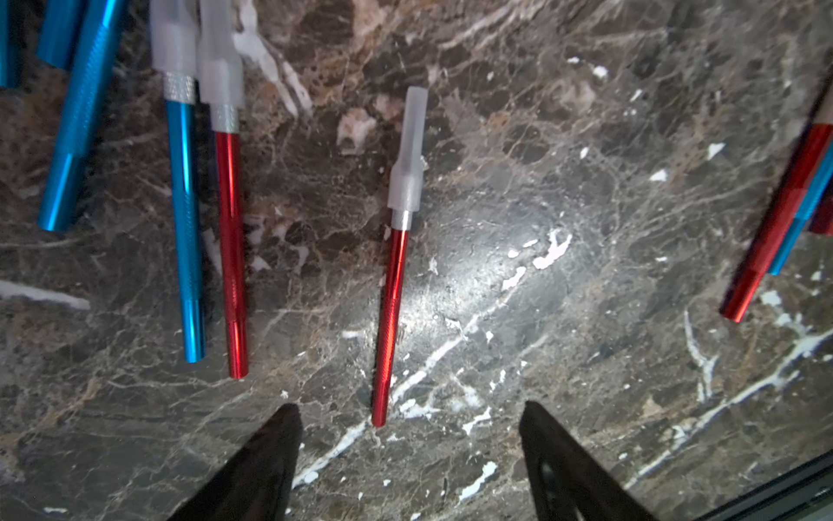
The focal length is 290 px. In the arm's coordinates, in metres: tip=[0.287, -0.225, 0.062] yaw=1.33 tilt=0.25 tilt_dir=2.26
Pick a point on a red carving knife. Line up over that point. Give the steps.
Red carving knife: at (391, 316)
Where the gripper would land: (395, 346)
Offset right in the picture ~ -0.002 m
Offset up in the picture ~ 0.015 m
Picture right, in the arm's axes = (cos(yaw), sin(yaw)) = (cos(1.33), sin(1.33)) = (0.238, 0.971)
Picture up, in the arm's axes = (-sin(yaw), cos(yaw)) = (-0.971, 0.238)
Move = offset right * picture right + offset up * picture up = -0.002 * (0.238, 0.971) + 0.015 * (-0.971, 0.238) = (-0.015, 0.002) m
New position = tip + move = (0.287, -0.225) + (-0.015, 0.002) = (0.272, -0.223) m
Distance to move = sqrt((-0.015)**2 + 0.002**2) = 0.015 m
Already lined up (within 0.02 m)? 0.015 < 0.02, so yes
